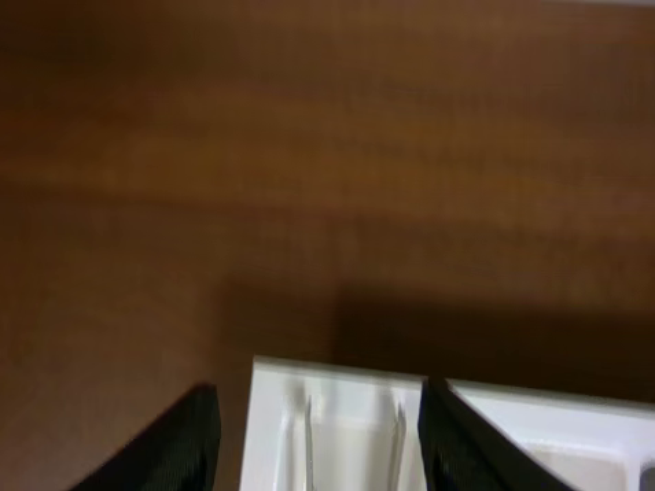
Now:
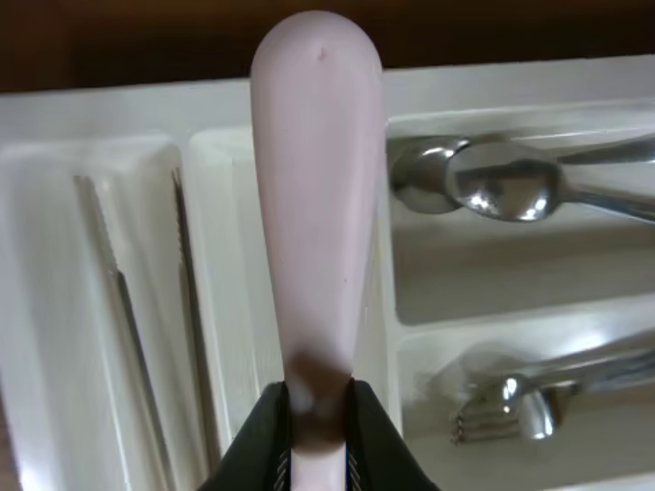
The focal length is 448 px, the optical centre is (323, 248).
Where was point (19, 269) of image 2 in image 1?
out of view
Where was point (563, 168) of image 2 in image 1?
out of view
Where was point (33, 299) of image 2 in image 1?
out of view
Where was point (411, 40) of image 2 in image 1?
[637, 345]
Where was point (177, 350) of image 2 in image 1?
out of view
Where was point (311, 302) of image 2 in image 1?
out of view
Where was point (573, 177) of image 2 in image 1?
out of view
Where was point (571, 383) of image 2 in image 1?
out of view
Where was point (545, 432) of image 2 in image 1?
out of view
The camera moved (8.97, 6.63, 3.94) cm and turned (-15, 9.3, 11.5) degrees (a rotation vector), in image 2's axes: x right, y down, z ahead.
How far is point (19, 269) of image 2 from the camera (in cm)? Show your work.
Same point in image 1: out of view, so can't triangulate
Estimated depth ~ 18.9 cm
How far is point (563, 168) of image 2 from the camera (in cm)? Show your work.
Same point in image 1: out of view, so can't triangulate
Estimated depth ~ 24.8 cm
